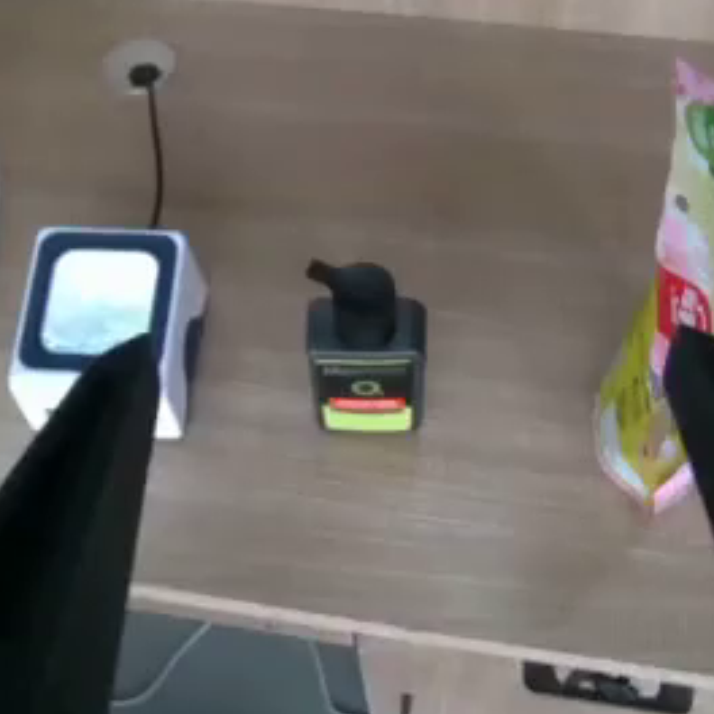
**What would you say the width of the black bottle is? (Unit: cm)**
6.1 centimetres

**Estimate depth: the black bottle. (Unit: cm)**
45.1 centimetres

